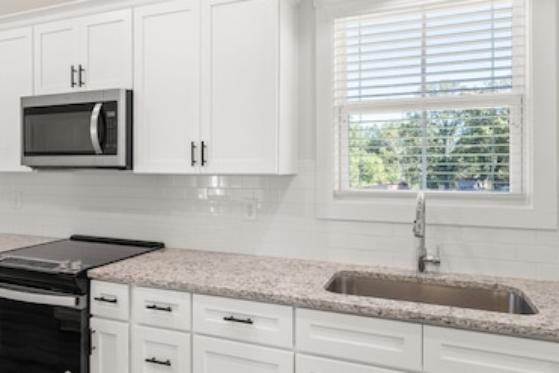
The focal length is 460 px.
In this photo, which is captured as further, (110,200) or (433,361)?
(110,200)

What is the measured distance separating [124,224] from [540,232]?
2.36 m

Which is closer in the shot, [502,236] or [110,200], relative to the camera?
[502,236]

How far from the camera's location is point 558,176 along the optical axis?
213cm

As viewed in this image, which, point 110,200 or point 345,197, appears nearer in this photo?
point 345,197

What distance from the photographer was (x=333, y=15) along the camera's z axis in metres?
2.47

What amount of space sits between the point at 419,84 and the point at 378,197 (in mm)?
613

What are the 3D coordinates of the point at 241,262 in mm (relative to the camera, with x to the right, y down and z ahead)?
(-206, 406, 2471)

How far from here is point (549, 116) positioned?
213cm

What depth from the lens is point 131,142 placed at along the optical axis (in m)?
2.54

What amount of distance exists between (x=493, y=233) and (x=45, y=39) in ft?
8.98

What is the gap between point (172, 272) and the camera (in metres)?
2.19

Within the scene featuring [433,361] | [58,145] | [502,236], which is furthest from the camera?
[58,145]

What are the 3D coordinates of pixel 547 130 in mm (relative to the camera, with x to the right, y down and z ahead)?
(1207, -257, 2131)

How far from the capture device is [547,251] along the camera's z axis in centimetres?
215

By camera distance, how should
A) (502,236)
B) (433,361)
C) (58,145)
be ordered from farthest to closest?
(58,145) > (502,236) > (433,361)

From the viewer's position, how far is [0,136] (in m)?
2.92

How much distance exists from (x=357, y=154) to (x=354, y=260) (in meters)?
0.57

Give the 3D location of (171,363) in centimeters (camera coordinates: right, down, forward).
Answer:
(-49, 80, 208)

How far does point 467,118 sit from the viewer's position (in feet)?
7.56

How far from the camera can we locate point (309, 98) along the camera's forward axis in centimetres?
253

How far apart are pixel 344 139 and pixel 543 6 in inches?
42.8

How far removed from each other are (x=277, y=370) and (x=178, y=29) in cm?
175
